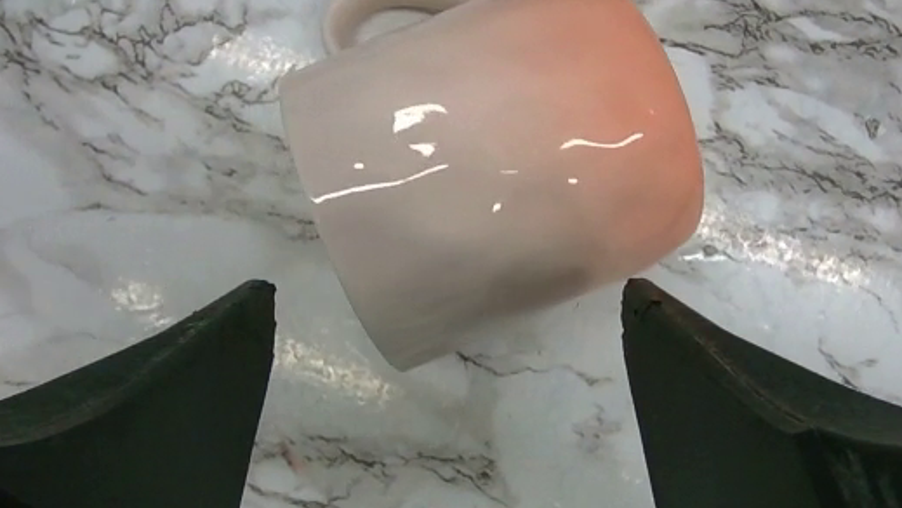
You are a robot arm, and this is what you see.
What is the depth gap between the gripper fingertips and the mug near <497, 157>, along the approach direction only?
a: 57 millimetres
b: 23 millimetres
c: 37 millimetres
b
does the gripper's pointing line pass within 12 millimetres of the mug near <497, 157>
a: Yes
b: No
b
